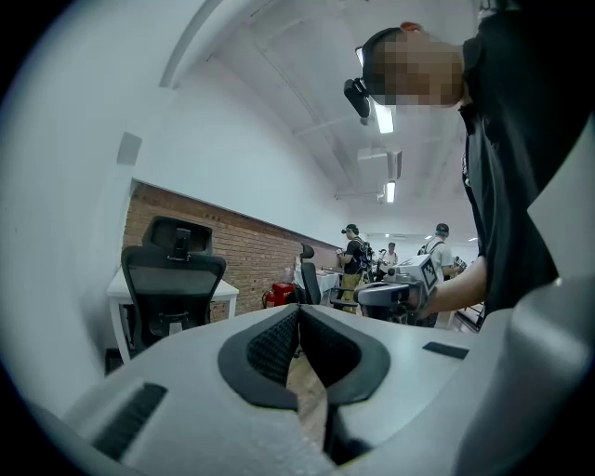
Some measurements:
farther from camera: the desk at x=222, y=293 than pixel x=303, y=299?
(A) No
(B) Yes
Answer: A
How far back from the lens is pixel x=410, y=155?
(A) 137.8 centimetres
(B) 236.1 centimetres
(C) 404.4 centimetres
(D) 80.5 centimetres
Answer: B
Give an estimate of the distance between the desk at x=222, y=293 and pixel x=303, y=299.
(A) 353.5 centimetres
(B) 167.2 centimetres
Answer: B
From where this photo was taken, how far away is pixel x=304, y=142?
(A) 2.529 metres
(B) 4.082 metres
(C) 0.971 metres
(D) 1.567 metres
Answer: A
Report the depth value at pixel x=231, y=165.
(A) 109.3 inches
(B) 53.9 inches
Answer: B
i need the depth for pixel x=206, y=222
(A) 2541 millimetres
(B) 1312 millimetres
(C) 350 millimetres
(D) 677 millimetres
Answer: B
